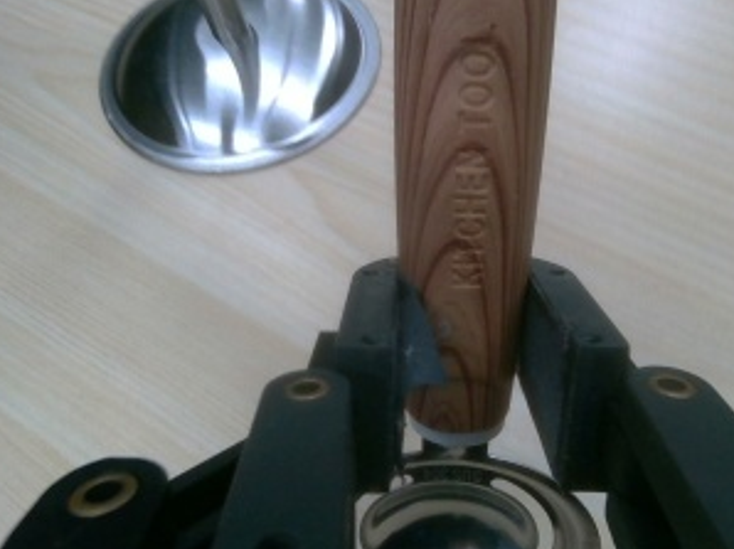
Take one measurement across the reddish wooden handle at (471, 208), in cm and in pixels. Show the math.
True size ≈ 2.2 cm
Endpoints: (400, 208), (535, 208)
Size in pixels = 535 - 400 = 135 px
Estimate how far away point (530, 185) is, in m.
0.09
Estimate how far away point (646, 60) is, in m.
0.27
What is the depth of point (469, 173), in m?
0.08
